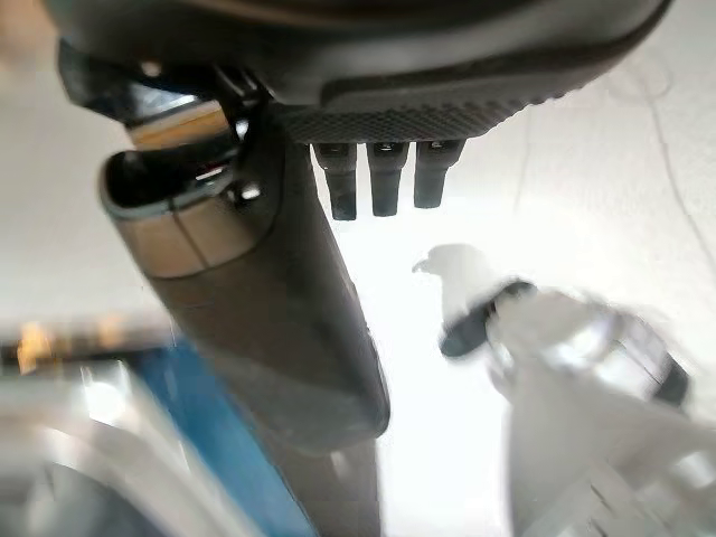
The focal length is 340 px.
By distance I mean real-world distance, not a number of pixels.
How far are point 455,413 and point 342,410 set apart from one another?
0.574 metres

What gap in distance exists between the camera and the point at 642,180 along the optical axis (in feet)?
1.897

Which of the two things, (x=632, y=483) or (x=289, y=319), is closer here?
(x=289, y=319)

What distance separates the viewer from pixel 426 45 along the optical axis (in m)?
0.047

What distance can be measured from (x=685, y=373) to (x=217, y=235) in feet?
1.029

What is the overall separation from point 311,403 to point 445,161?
0.100 m

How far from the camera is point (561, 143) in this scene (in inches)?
22.74

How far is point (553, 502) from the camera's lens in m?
0.114

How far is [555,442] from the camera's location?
5.26 inches

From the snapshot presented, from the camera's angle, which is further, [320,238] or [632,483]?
[632,483]

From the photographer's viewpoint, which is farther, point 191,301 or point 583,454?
point 583,454

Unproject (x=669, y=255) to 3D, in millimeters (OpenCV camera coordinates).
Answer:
(527, -36, 572)

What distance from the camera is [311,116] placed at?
0.061m

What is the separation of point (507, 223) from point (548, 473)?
0.521 metres

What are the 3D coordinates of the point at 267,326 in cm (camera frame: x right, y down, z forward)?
(-1.6, 0.9, 6.2)

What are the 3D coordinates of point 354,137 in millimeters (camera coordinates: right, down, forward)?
(-1, -31, 76)

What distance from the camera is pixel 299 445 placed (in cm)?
9.3

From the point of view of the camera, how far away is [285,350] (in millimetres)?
67

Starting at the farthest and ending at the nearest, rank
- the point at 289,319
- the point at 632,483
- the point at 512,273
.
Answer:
the point at 512,273 > the point at 632,483 > the point at 289,319

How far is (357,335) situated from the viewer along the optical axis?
0.078 meters

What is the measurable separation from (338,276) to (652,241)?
0.717 metres

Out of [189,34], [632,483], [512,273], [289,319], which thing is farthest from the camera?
[512,273]
